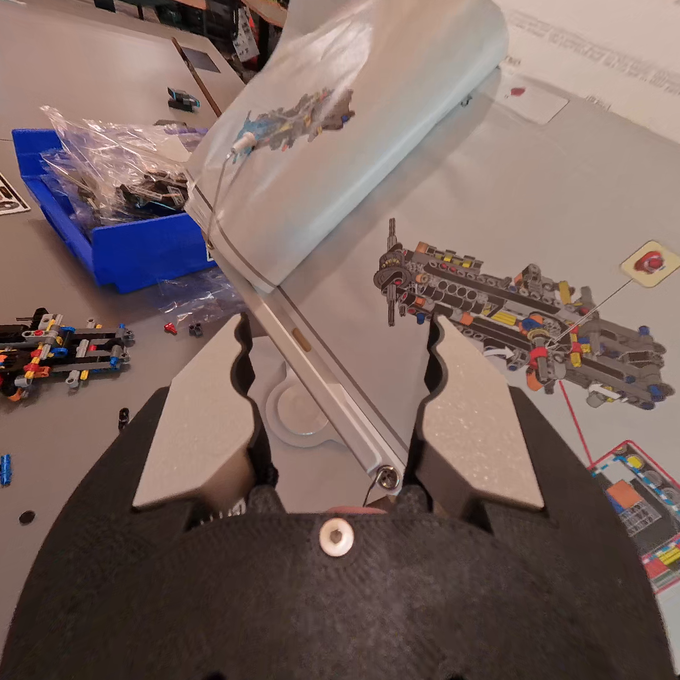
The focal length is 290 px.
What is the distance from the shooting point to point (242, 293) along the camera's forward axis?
0.610 ft

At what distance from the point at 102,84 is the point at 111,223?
734 millimetres

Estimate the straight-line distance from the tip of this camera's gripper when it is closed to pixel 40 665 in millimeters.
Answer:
135

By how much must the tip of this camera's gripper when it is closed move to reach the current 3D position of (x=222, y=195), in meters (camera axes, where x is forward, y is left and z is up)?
(0.065, 0.090, 0.095)

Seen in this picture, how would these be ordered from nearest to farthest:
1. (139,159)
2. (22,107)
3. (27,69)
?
(139,159)
(22,107)
(27,69)

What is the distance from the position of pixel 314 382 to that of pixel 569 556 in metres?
0.121

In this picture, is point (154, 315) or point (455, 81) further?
point (154, 315)

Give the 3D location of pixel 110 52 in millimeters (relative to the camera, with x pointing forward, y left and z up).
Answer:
(863, 694, 870)

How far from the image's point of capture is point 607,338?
126mm

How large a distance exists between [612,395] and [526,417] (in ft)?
0.264

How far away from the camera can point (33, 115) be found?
0.547 metres

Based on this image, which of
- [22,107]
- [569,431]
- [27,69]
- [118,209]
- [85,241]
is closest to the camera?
[569,431]

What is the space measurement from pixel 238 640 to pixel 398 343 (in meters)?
0.132

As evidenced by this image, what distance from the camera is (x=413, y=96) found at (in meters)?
0.156

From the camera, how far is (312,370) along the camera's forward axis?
0.520 feet

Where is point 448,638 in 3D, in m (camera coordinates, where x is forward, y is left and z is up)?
(0.039, -0.015, -0.041)

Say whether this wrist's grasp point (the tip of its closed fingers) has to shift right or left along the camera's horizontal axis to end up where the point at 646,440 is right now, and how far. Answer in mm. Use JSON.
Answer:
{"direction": "right", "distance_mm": 126}

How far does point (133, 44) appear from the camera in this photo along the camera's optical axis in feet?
3.172

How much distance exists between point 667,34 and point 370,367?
24.6 centimetres

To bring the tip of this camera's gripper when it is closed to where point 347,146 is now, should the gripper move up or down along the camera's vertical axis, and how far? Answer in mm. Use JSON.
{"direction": "up", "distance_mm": 94}

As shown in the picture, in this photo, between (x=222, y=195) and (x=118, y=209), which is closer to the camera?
(x=222, y=195)

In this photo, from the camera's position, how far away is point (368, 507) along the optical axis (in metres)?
0.271

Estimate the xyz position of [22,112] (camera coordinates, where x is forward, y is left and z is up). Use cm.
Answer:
(54.4, 60.6, 43.5)

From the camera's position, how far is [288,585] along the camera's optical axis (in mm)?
44

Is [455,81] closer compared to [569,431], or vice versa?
[569,431]

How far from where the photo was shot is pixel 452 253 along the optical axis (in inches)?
6.11

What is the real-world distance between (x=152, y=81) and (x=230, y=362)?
1150mm
